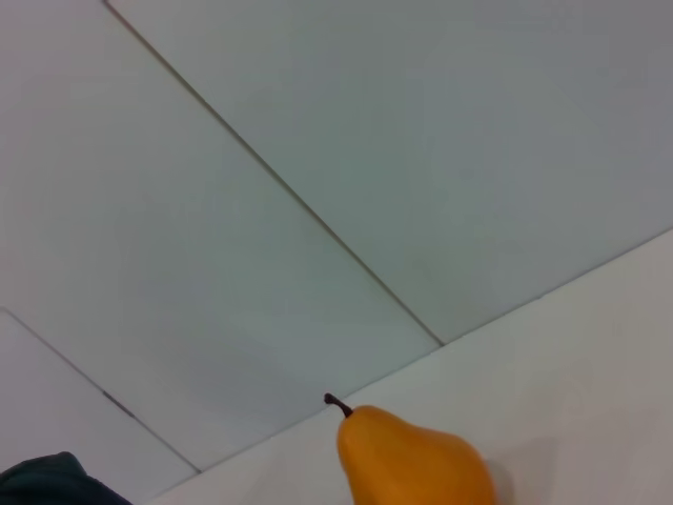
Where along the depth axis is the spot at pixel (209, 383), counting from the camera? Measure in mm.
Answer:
603 millimeters
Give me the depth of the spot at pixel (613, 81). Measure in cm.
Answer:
38.6 centimeters
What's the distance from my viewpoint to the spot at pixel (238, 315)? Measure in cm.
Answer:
53.9 centimeters
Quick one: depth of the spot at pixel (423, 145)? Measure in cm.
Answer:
42.9 centimeters
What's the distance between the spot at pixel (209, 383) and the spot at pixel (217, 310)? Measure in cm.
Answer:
10.0 centimeters
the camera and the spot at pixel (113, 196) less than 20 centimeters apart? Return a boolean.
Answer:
false
